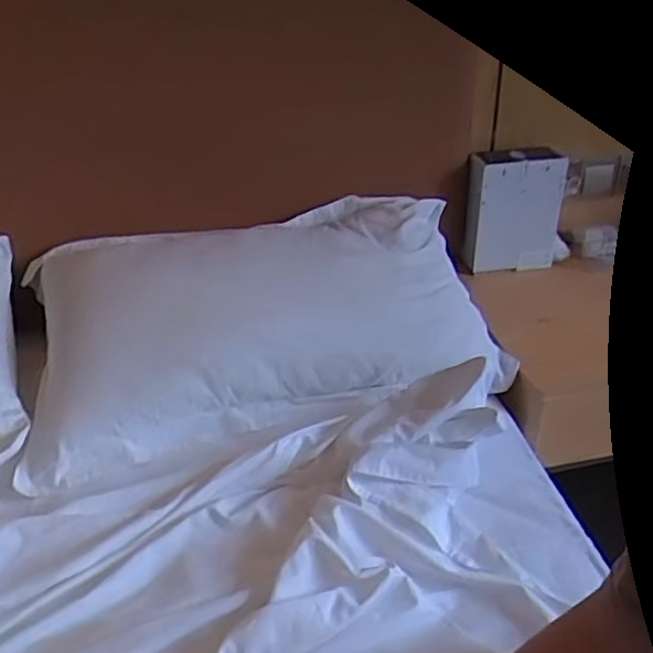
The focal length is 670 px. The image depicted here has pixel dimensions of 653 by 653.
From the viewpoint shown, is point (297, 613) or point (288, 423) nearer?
point (297, 613)

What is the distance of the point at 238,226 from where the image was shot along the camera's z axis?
1.247 meters

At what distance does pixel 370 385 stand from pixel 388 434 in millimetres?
158

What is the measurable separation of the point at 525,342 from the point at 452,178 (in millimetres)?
362

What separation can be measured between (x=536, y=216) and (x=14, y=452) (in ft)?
3.321

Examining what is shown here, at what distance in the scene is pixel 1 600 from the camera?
0.767m

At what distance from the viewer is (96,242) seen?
118.9cm

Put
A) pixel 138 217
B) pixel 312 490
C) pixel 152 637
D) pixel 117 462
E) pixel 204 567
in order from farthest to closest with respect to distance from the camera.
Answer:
pixel 138 217 → pixel 117 462 → pixel 312 490 → pixel 204 567 → pixel 152 637

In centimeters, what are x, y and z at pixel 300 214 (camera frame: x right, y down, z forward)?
(-4.8, -20.6, 124.3)

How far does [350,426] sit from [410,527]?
0.608ft

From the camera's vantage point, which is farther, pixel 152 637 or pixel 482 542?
pixel 482 542

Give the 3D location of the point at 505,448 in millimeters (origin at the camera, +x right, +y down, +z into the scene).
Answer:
(245, 166, 921)

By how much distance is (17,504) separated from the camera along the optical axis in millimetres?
918

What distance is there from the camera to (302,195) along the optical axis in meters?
1.178

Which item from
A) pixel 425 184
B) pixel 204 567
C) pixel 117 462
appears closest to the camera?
pixel 204 567

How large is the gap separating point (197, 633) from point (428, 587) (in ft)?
0.858

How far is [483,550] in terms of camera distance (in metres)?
0.827

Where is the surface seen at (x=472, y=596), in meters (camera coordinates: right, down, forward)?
(0.168, 0.310, 0.776)

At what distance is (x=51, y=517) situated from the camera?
33.20 inches

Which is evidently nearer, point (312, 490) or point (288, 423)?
point (312, 490)

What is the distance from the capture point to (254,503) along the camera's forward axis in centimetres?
87.5

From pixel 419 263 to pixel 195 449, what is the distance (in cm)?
48.8

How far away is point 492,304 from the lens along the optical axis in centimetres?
137.3
